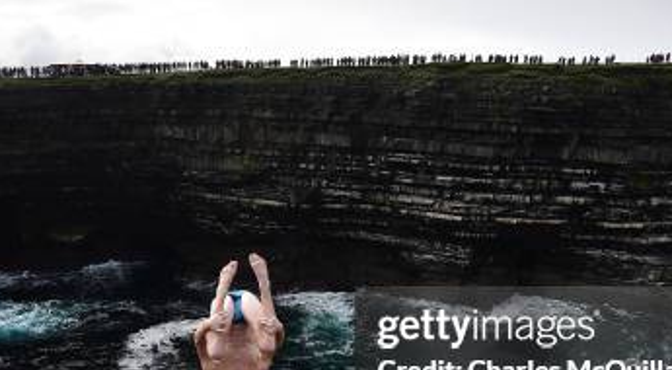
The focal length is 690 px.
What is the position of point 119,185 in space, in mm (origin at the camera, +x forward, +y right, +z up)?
(66001, -21153, -44)

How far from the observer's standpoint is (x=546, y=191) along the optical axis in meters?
56.9

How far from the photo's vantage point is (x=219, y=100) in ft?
211

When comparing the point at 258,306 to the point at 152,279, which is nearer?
the point at 258,306

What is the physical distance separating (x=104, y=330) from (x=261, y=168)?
66.3 ft

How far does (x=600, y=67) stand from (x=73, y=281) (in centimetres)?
4983

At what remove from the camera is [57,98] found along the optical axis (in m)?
62.9

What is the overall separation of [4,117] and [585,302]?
52.5 metres

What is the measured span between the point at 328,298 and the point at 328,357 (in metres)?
12.3

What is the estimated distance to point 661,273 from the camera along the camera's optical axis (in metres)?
57.3

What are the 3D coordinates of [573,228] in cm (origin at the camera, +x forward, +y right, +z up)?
(5746, 1854, -358)

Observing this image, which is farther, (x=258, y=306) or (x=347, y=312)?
(x=347, y=312)

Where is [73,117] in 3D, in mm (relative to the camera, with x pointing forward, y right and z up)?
(63591, -24835, 6418)

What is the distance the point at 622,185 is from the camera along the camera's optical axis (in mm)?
56301

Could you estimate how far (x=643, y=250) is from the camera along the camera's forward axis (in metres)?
57.3

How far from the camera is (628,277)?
57.9 meters

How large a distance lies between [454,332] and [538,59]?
2631 cm

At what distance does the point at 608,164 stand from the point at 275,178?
26.9m

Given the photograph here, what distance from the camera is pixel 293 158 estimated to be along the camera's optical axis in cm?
6237

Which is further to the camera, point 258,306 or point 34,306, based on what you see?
point 34,306

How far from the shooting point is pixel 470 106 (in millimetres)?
57012
